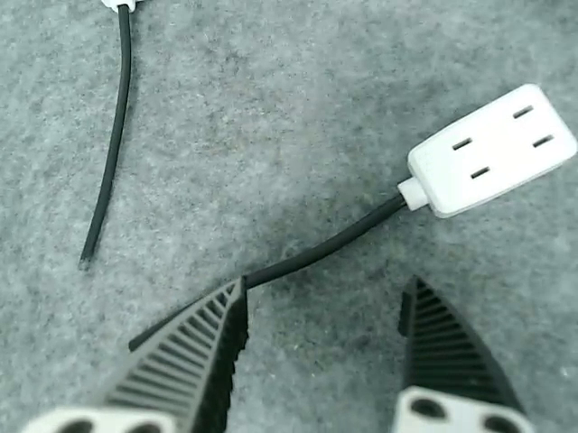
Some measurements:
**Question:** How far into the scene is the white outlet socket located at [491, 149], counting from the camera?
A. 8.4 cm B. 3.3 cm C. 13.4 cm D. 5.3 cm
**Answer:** C

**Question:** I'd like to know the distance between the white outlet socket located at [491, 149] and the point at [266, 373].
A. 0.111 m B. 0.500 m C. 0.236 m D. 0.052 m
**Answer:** A

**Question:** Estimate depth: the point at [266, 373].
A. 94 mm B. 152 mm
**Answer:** B

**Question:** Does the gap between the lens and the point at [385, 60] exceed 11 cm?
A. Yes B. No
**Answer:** A

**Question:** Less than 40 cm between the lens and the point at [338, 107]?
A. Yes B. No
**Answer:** A

